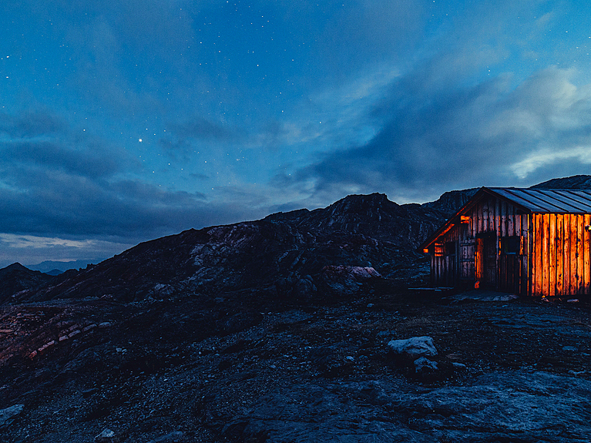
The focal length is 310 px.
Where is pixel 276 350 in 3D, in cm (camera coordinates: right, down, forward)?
(-77, 475, 1114)

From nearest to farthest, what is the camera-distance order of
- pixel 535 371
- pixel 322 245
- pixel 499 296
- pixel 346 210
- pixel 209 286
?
pixel 535 371 < pixel 499 296 < pixel 209 286 < pixel 322 245 < pixel 346 210

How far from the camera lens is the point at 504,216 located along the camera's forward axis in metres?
16.7

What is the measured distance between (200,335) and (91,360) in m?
4.64

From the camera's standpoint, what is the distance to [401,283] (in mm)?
24134

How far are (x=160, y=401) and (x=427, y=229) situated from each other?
62.5 m

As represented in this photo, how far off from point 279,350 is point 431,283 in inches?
549

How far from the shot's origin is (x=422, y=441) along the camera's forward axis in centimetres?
513

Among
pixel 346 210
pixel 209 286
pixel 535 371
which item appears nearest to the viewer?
pixel 535 371

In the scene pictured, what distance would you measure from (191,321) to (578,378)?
48.7 ft

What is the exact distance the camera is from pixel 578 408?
19.1 feet

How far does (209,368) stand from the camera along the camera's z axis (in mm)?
10438

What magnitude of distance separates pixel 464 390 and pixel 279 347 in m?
6.44

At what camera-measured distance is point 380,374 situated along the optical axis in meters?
7.95

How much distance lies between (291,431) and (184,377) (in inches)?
224

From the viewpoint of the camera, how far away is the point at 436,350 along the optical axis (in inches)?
347

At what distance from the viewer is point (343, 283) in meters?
22.6

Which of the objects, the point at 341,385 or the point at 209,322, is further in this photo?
the point at 209,322

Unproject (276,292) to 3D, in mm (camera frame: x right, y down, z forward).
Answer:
(-1494, 5065, 21591)

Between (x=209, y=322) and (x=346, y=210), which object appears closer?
(x=209, y=322)

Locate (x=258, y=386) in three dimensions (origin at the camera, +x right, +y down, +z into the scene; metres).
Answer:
(-1.05, 4.49, 8.22)

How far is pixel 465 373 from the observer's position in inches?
296

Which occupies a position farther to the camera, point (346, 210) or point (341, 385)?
point (346, 210)
